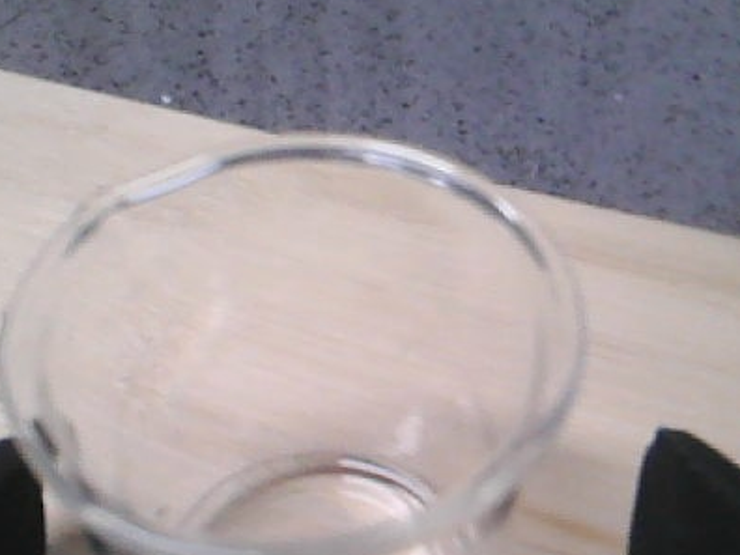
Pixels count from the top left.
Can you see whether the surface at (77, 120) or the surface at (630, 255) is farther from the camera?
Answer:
surface at (77, 120)
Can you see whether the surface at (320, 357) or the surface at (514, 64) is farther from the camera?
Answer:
surface at (514, 64)
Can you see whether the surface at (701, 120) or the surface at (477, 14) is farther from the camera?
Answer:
surface at (477, 14)
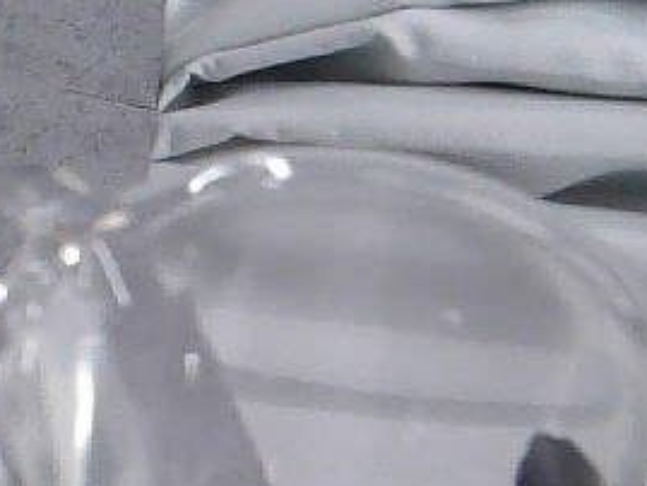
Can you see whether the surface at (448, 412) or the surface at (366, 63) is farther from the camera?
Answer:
surface at (366, 63)
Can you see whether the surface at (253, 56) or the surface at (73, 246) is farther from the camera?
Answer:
surface at (253, 56)
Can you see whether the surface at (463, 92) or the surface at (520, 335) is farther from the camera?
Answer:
surface at (463, 92)
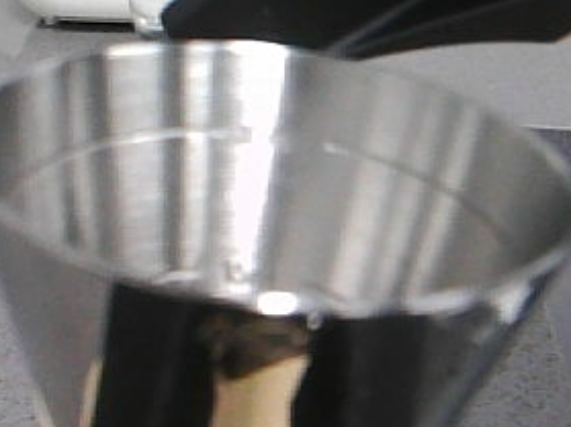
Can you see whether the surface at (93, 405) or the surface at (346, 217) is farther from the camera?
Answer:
surface at (346, 217)
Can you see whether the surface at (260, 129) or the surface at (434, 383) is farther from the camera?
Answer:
surface at (260, 129)
